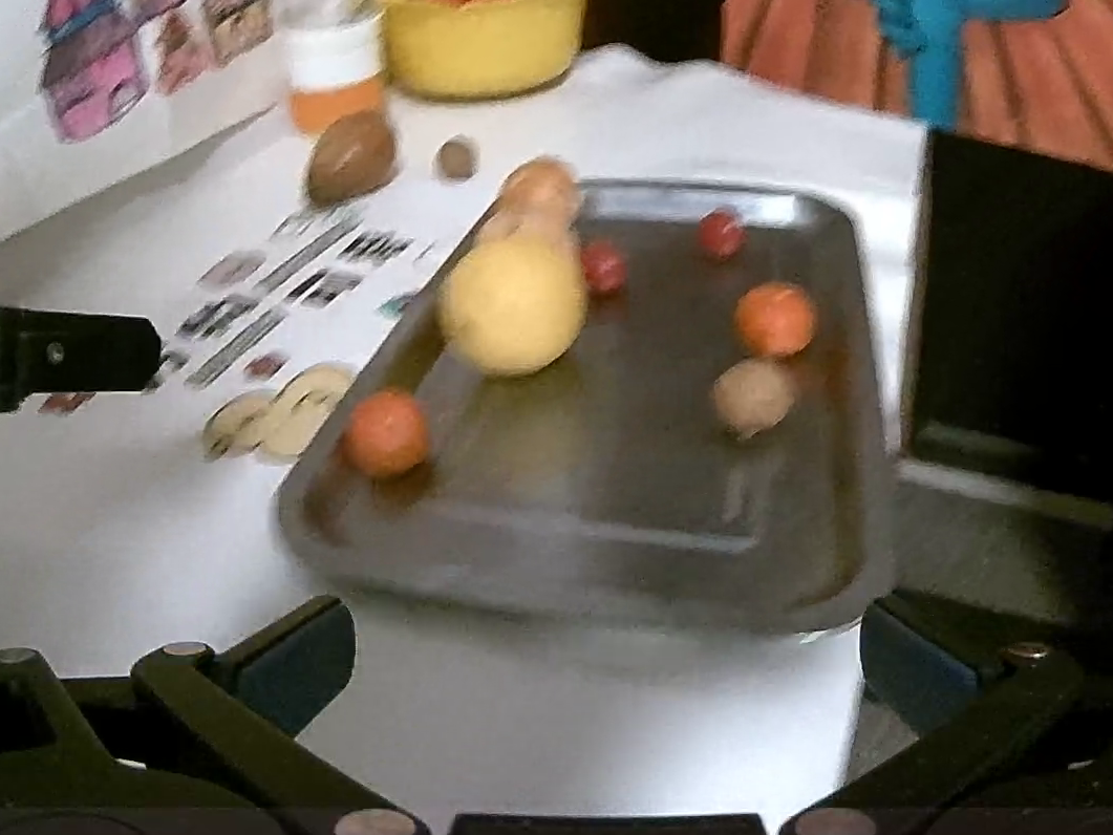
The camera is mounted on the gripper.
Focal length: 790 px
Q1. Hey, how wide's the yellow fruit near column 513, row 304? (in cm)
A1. Maybe 5.9 cm.

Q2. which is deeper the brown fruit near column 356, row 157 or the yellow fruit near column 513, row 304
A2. That would be the brown fruit.

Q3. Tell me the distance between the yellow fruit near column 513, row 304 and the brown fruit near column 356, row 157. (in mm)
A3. About 238 mm apart.

